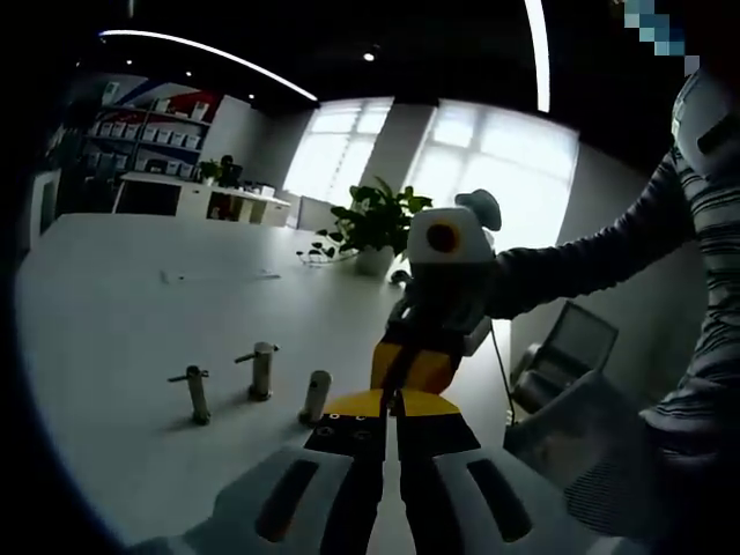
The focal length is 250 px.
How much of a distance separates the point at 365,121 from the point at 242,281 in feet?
11.74

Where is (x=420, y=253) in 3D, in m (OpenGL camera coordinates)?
(0.029, 0.026, -0.209)

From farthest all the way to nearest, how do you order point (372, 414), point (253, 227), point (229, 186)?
point (229, 186) > point (253, 227) > point (372, 414)

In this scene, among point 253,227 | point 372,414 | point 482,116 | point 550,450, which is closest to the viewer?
point 372,414

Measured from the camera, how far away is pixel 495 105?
2196mm

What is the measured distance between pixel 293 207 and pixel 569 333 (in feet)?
13.44

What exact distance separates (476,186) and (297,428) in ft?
8.96

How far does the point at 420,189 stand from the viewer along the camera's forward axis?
2707 mm

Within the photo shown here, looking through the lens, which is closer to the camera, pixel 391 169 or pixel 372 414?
pixel 372 414

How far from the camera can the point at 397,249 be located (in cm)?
83.2

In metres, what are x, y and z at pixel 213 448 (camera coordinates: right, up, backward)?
(-0.152, -0.145, -0.138)

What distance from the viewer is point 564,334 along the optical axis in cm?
133.9

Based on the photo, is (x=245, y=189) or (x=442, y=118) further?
(x=245, y=189)

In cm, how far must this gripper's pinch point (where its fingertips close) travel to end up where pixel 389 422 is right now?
18.7

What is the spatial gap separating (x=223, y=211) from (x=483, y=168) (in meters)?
3.83

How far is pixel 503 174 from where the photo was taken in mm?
2262

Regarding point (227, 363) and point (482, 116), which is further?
point (482, 116)

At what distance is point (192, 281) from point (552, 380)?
1.81 m

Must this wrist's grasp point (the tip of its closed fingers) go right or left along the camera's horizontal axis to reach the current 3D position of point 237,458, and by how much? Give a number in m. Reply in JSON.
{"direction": "left", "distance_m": 0.133}

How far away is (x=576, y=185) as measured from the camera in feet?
6.18

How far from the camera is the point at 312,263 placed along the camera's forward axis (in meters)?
0.80

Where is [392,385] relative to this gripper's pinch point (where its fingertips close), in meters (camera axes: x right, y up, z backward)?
(0.001, -0.006, -0.031)

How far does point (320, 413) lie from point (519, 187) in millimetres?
2723

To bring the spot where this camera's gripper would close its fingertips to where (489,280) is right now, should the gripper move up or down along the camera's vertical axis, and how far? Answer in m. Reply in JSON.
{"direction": "up", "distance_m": 0.061}

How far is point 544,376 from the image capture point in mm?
1264

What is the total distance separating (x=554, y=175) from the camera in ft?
6.54

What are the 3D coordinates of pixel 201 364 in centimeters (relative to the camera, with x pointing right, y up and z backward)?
(-21.9, -9.7, -22.0)
